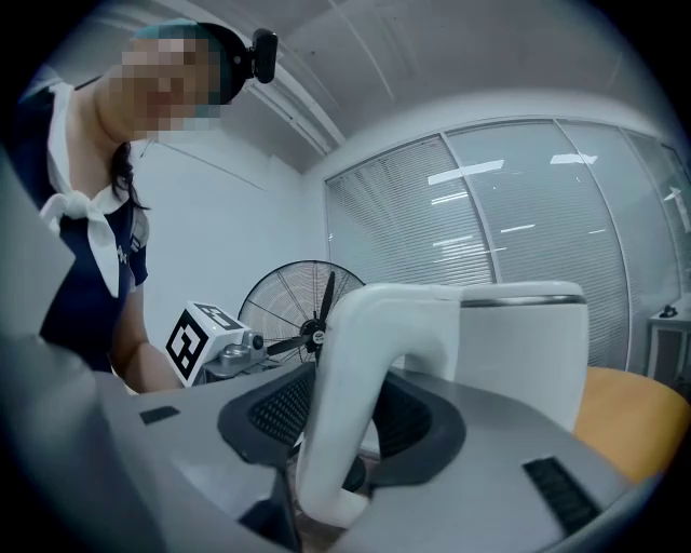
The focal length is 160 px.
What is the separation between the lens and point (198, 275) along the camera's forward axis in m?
0.662

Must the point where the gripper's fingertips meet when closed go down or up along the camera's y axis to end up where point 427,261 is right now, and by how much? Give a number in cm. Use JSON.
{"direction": "up", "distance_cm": 14.9}

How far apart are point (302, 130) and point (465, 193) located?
1.305 m

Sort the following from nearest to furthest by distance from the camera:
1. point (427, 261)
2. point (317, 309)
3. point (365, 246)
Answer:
point (317, 309)
point (427, 261)
point (365, 246)

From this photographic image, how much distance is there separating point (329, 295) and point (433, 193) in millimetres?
886

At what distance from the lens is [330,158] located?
1299mm

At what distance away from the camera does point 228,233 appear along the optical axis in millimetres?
824

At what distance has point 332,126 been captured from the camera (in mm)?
1052

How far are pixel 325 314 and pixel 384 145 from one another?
1.311 m

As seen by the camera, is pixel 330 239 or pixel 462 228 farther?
pixel 330 239

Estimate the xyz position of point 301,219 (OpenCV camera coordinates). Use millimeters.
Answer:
(-392, -516, 1363)

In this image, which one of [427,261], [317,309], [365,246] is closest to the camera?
[317,309]

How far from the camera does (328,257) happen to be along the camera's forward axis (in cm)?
122.9

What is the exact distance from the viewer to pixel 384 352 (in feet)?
0.242

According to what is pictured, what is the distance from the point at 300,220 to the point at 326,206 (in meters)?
0.259

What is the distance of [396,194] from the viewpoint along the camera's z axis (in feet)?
3.301

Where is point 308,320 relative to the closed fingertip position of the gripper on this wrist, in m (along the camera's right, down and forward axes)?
(-0.176, 0.150, 0.655)

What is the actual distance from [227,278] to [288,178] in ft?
3.408

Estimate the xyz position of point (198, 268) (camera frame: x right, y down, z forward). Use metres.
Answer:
(-0.759, -0.051, 0.665)

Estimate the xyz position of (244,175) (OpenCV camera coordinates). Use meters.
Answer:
(-0.721, -0.729, 0.933)

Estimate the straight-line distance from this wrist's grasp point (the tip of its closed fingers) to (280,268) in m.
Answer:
0.690

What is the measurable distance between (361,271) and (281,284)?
1.814 ft

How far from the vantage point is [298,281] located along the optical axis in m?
0.753

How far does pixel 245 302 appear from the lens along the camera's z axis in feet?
2.110

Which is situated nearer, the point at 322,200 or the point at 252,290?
the point at 252,290

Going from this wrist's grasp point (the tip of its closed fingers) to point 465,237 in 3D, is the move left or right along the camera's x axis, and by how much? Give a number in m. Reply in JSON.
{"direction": "right", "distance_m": 0.690}

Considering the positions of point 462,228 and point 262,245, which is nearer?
point 462,228
